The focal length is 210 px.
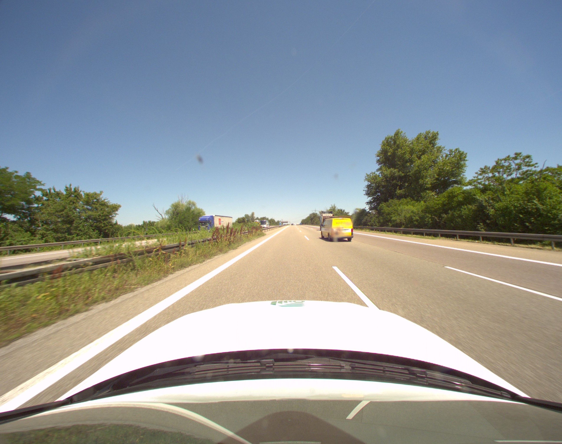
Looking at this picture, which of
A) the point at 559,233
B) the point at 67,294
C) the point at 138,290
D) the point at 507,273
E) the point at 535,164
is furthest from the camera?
the point at 535,164

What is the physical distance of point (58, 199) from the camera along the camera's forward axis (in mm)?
27228

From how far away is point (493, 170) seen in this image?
19.0 metres

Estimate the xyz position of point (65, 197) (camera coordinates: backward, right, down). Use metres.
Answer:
(-26.99, -28.12, -2.95)

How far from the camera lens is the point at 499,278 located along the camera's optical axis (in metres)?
5.52

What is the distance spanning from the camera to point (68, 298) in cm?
411

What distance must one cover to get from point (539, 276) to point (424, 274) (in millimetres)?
2944

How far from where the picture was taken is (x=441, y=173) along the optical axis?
37470 millimetres

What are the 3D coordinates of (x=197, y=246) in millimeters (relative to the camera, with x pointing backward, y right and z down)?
(-10008, -4164, 1225)

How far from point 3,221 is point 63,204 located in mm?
4609

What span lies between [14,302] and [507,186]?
26.3m

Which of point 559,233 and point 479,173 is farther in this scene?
point 479,173

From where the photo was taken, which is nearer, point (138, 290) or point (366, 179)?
point (138, 290)

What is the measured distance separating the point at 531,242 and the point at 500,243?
1.74m

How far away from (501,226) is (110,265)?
2283 cm

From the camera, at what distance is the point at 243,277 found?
19.2ft

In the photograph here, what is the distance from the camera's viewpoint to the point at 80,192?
93.6 ft

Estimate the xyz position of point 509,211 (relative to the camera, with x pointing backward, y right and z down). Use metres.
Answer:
(-14.98, 15.99, -0.65)

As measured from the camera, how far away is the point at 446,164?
38.4m

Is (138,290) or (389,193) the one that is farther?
(389,193)

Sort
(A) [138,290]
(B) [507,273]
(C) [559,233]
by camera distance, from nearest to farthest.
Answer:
(A) [138,290] → (B) [507,273] → (C) [559,233]

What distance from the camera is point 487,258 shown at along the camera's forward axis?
8.46 meters

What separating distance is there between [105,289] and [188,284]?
5.80ft
